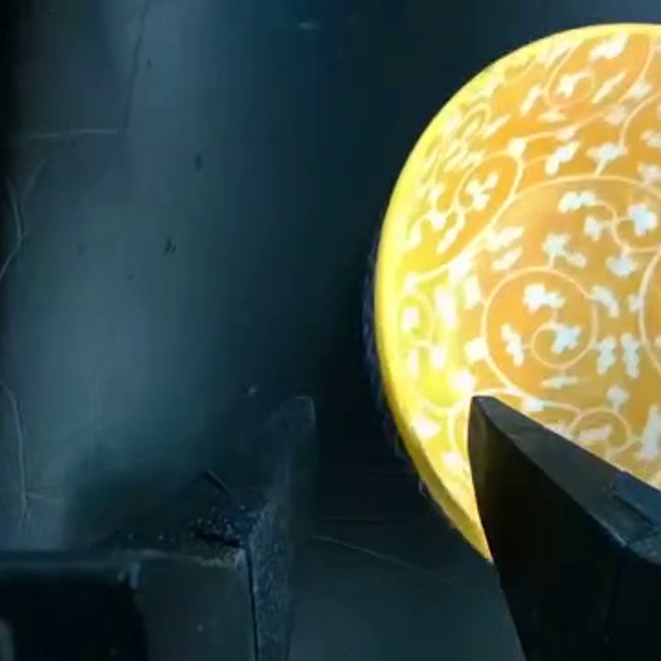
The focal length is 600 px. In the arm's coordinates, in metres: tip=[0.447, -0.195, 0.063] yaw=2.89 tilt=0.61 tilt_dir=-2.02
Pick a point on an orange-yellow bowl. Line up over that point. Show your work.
Orange-yellow bowl: pixel (652, 267)
Spot straight below the gripper: (408, 431)
Gap right in the picture: about 0.080 m
Gap up in the picture: about 0.049 m
Picture right, in the arm's axes = (cos(yaw), sin(yaw)) = (cos(2.89), sin(2.89)) = (-0.969, 0.249)
Picture up, in the arm's axes = (-sin(yaw), cos(yaw)) = (-0.249, -0.969)
Move = gap right * picture right + gap up * picture up = 0.080 * (-0.969, 0.249) + 0.049 * (-0.249, -0.969) = (-0.090, -0.028) m
Goal = tip + move = (0.447, -0.195) + (-0.090, -0.028) = (0.357, -0.223) m
Distance to move = sqrt((-0.090)^2 + (-0.028)^2) = 0.094 m
Lined up before moving (within 0.02 m)? 0.094 >= 0.02, so no
